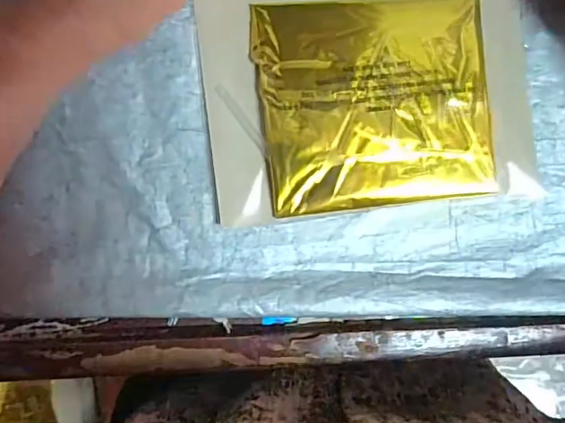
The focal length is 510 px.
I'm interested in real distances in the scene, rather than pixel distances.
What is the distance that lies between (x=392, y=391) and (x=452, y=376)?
5.6 cm

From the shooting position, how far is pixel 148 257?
299 millimetres

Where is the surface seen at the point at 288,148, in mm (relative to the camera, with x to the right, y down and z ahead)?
(4, -36, 293)

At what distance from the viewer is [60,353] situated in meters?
0.288

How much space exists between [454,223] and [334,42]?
5.20 inches

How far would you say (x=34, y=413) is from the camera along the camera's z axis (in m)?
0.867

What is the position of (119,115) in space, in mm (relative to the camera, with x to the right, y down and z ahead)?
(-90, -54, 293)

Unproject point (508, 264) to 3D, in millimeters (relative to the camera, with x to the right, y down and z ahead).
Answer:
(143, 33, 316)

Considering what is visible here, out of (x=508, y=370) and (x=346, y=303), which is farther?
(x=508, y=370)

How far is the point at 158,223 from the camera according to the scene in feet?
0.984

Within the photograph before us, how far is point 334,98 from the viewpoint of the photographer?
0.963ft

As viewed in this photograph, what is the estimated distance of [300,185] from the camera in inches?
11.61

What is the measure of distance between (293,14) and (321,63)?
0.032 metres

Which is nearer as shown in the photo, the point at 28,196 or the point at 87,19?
the point at 87,19

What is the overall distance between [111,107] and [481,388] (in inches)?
12.95

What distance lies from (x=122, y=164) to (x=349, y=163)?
0.423ft

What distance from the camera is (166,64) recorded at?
0.295m

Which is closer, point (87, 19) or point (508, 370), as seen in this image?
point (87, 19)

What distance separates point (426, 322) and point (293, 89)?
0.165 m

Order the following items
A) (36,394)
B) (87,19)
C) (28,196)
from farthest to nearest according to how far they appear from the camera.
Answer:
(36,394)
(28,196)
(87,19)

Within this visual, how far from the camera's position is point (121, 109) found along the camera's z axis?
0.961 feet

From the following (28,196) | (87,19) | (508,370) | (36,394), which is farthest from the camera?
(508,370)

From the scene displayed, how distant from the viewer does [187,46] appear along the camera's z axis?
29.5 cm
